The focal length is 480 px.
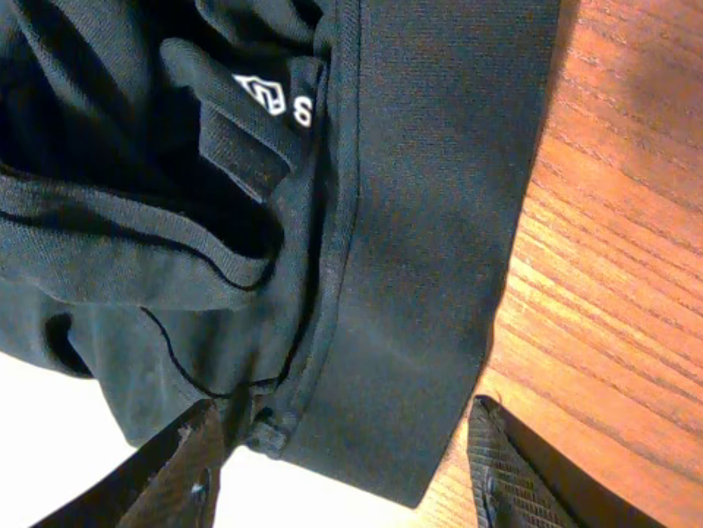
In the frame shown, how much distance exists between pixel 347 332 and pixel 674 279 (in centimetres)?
11.7

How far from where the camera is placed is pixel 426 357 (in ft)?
0.610

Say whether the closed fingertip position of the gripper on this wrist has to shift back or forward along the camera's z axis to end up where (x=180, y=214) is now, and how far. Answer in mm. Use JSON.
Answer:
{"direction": "forward", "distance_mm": 57}

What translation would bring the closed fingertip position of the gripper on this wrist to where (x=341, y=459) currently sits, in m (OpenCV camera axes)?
(-0.002, 0.053, 0.117)

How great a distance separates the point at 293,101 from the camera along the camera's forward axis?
15.2 cm

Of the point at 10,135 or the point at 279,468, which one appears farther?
the point at 279,468

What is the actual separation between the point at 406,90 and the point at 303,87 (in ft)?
0.107

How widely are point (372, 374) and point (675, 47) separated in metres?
0.152

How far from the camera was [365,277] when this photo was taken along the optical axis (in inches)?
6.91

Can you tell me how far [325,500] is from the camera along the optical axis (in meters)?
0.227

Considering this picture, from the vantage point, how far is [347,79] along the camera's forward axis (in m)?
0.148

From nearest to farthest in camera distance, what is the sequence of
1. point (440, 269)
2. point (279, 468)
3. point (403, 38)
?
point (403, 38) < point (440, 269) < point (279, 468)

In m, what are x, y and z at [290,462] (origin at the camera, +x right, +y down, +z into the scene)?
(-0.028, 0.092, 0.220)

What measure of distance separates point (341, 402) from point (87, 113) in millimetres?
145

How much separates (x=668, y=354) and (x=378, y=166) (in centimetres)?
12.3

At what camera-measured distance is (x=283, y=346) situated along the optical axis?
0.619ft

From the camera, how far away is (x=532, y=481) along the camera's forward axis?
0.223 feet

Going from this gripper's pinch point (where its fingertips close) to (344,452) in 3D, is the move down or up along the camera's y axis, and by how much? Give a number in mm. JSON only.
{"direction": "down", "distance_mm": 49}

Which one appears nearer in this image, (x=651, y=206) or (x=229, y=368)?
(x=651, y=206)

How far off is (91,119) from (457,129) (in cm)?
12.0

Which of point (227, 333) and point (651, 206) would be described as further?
point (227, 333)

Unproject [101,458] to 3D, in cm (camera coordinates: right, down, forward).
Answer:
(-13.7, 10.7, 25.6)

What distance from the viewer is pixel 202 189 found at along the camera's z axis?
0.168 m

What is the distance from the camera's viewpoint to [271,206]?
0.165 metres

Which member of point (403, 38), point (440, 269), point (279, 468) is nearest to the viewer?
point (403, 38)

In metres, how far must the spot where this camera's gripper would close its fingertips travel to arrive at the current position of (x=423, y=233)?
0.092

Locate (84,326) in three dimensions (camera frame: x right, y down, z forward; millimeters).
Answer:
(-118, 28, 207)
